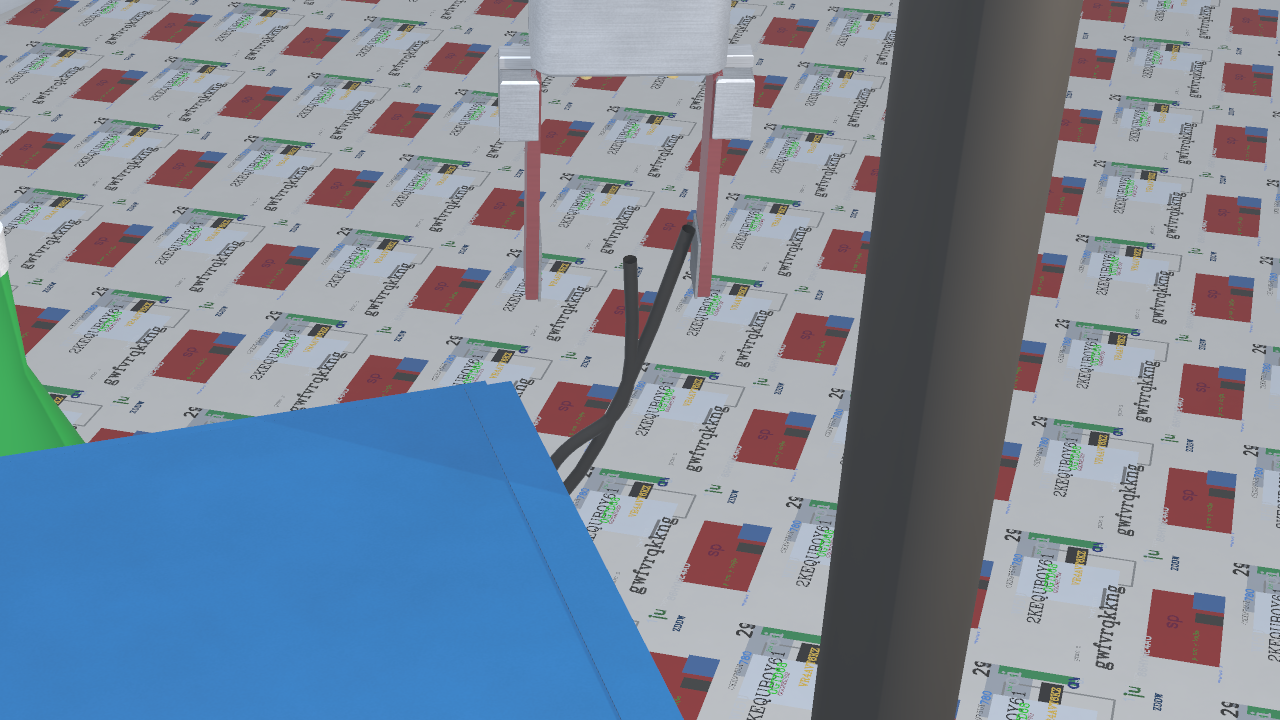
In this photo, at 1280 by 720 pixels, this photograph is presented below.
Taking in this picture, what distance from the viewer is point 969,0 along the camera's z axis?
547 millimetres

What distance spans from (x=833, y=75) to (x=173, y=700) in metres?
3.59

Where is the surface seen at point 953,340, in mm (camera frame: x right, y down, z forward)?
(83, -5, 607)

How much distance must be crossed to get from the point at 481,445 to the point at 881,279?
0.553ft

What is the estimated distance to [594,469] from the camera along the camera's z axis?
9.880ft

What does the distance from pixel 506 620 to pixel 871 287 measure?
139 millimetres

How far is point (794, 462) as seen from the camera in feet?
9.93

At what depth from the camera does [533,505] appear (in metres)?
0.69

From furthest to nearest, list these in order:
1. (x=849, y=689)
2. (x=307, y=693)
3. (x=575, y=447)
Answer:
1. (x=575, y=447)
2. (x=849, y=689)
3. (x=307, y=693)

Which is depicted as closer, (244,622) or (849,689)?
(244,622)

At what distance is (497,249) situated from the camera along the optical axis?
11.637 ft

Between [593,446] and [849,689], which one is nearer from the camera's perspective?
[849,689]

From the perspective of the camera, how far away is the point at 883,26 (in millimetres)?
4326

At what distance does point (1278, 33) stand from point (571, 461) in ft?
6.40

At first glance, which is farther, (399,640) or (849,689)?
(849,689)

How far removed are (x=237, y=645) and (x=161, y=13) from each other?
390.4 centimetres

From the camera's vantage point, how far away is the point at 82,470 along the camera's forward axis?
711 mm

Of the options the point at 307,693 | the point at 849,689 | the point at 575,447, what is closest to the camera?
the point at 307,693

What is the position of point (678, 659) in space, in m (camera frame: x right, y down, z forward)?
(0.045, 0.347, 2.664)

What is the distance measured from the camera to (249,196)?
12.159 feet

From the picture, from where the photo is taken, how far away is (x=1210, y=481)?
2.99 m

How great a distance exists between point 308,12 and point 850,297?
1472 millimetres

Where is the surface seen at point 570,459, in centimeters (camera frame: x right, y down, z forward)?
(-9.2, 13.1, 303.2)
